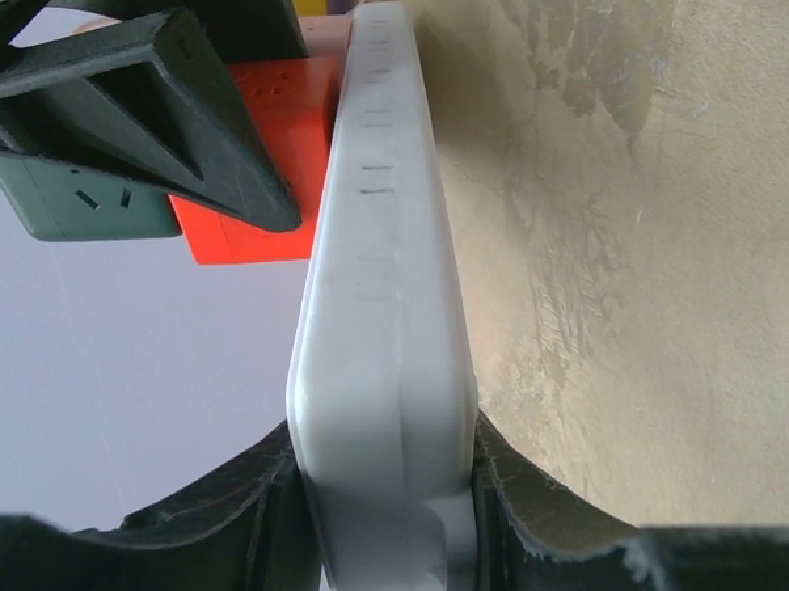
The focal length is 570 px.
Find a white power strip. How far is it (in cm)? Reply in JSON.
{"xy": [383, 385], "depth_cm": 8.9}
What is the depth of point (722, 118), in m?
0.18
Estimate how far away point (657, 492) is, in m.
0.24
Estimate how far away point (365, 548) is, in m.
0.10
